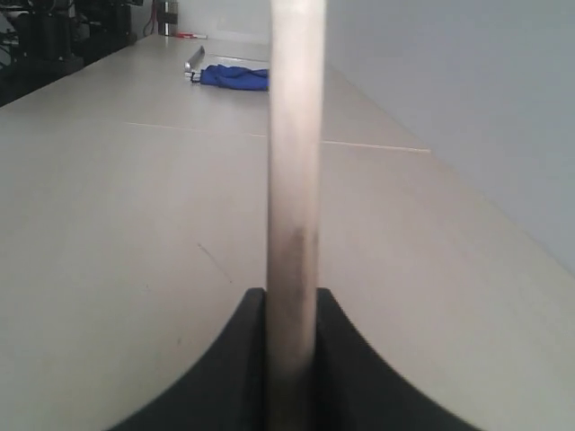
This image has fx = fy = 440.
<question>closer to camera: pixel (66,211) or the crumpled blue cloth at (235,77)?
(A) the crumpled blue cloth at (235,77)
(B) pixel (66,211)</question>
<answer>B</answer>
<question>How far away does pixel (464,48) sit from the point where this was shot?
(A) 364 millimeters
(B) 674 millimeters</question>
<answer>B</answer>
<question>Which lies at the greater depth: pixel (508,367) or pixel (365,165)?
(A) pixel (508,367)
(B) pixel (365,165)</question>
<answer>B</answer>
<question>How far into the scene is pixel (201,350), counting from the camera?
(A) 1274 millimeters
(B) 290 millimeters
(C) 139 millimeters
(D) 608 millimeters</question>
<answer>B</answer>
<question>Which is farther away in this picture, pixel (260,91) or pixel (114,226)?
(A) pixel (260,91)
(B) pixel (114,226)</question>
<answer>A</answer>
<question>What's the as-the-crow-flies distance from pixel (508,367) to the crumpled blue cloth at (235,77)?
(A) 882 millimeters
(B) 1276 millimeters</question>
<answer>A</answer>
